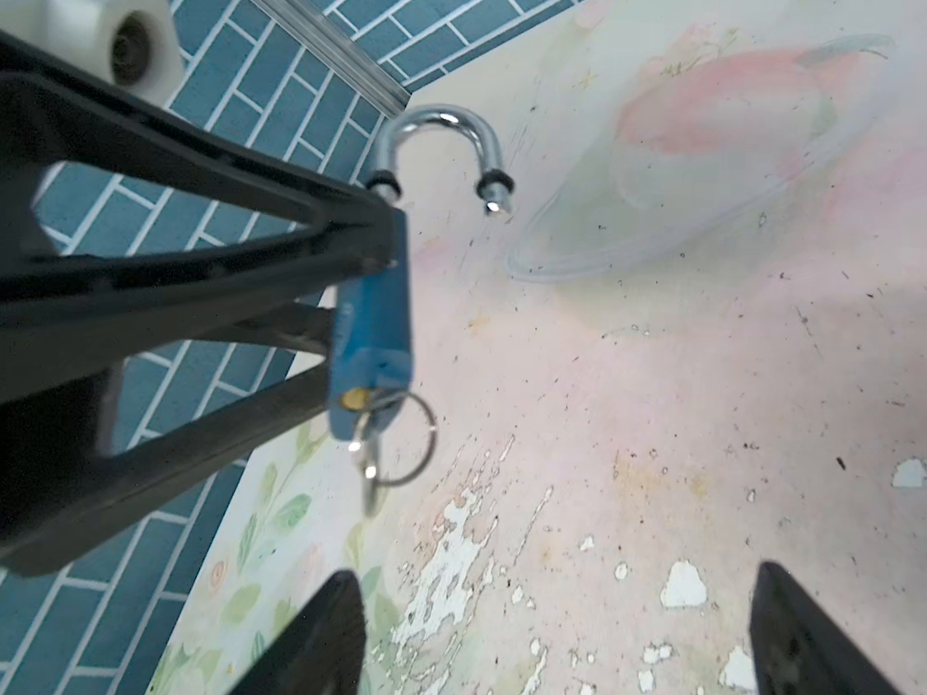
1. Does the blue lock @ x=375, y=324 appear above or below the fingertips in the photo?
The blue lock @ x=375, y=324 appears above the fingertips in the photo.
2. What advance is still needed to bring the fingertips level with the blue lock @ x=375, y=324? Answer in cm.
Close to 3.3 cm.
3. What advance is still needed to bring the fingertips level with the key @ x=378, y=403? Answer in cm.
Close to 2.8 cm.
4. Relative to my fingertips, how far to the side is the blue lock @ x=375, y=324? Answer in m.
Estimate: 0.033 m to the left.
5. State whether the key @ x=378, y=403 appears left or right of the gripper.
The key @ x=378, y=403? left.
